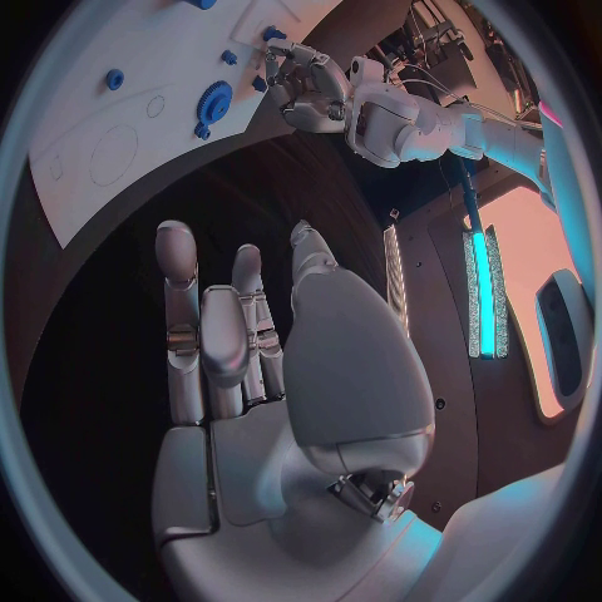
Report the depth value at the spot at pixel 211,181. 334 mm.
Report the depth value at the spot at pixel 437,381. 962 mm.
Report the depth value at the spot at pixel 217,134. 252 mm.
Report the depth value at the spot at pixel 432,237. 1681 mm.
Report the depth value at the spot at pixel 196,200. 307 mm.
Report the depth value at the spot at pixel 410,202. 2189 mm.
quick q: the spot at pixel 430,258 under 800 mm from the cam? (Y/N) N.
